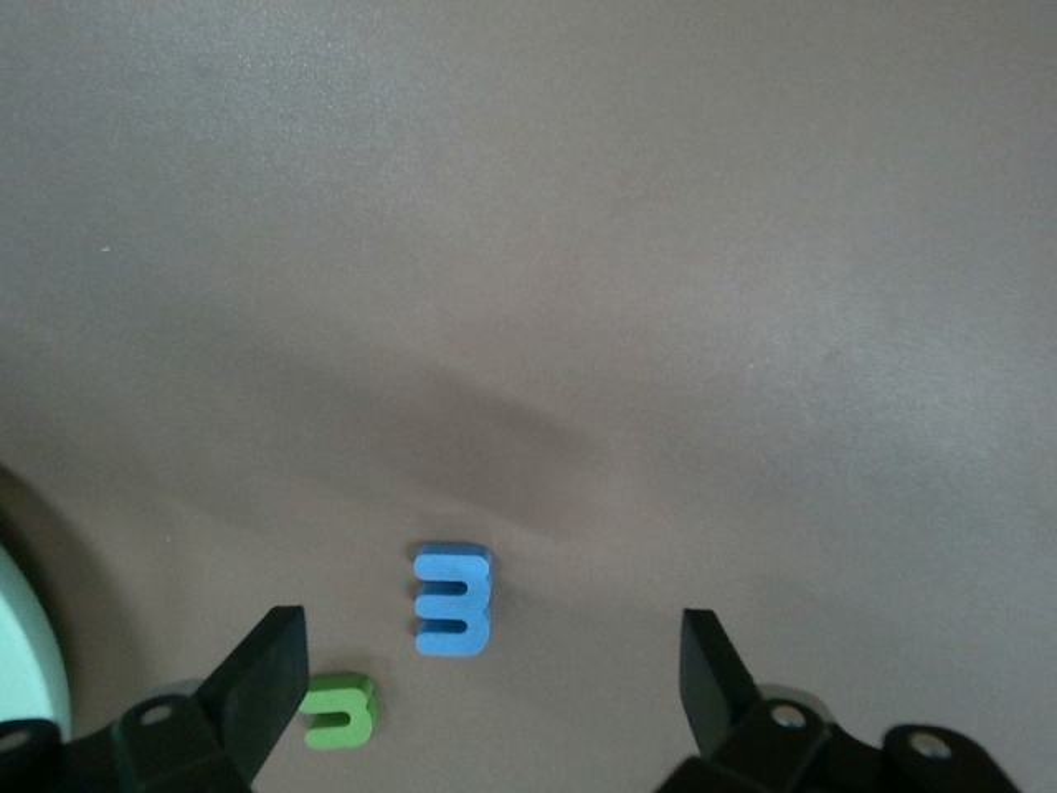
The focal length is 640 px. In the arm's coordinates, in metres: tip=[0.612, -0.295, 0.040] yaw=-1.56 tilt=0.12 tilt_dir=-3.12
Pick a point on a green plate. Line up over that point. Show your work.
Green plate: pixel (25, 643)
Going straight down, the gripper lands at: (502, 564)
Offset right in the image ≈ -0.136 m
Offset up in the image ≈ -0.008 m
Image right, in the arm's axes = (cos(yaw), sin(yaw)) = (cos(-1.56), sin(-1.56)) = (0.011, -1.000)
Image up, in the arm's axes = (-sin(yaw), cos(yaw)) = (1.000, 0.011)
Move = offset right × image right + offset up × image up = -0.136 × (0.011, -1.000) + (-0.008) × (1.000, 0.011) = (-0.009, 0.136) m
Goal = tip + move = (0.612, -0.295) + (-0.009, 0.136) = (0.603, -0.159) m
Length of the move = √((-0.009)² + 0.136²) = 0.136 m
Already lined up (within 0.02 m)? 0.136 ≥ 0.02, so no
